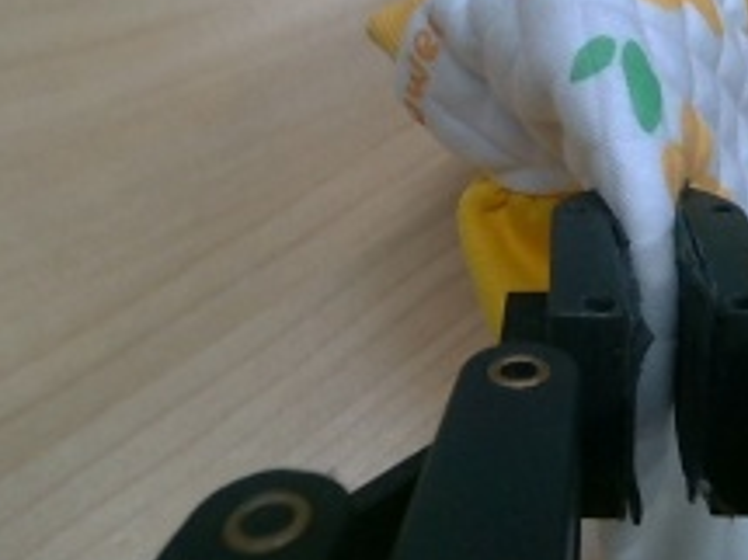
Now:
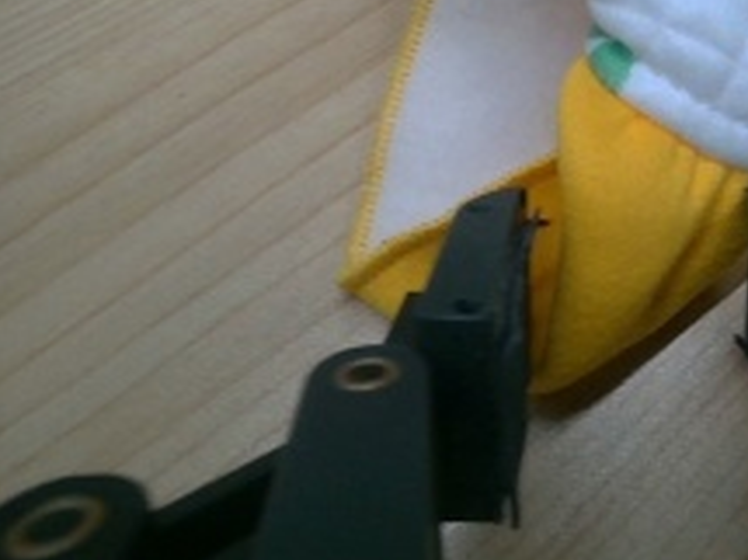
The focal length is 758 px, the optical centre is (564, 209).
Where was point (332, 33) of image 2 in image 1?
[71, 376]
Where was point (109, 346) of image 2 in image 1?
out of view
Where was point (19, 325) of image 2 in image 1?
out of view
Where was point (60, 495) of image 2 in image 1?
on the gripper
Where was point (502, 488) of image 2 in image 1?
on the gripper
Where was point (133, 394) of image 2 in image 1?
out of view
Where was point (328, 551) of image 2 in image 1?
on the gripper
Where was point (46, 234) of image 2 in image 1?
out of view
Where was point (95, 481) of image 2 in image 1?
on the gripper
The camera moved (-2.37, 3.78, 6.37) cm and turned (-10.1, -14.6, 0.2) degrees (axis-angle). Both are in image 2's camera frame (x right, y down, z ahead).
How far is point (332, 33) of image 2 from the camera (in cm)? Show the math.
In image 1: (71, 376)
Lens distortion: small
Without the rotation = (71, 376) rotated by (10.1, 14.6, -0.2) degrees = (319, 229)
Disparity in y = 229 - 33 = 196 px
Pixels from centre = 229 - 209 = 20 px
Depth = (focal length * move down - pixels from centre * move ahead) / disparity = (758 * 3.78 - 20 * 6.37) / 196 = (2865.24 - 127.4) / 196 = 2737.84 / 196 = 14.0 cm
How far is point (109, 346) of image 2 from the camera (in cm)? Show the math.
In image 1: out of view, so can't triangulate
Estimated depth ~ 11.4 cm
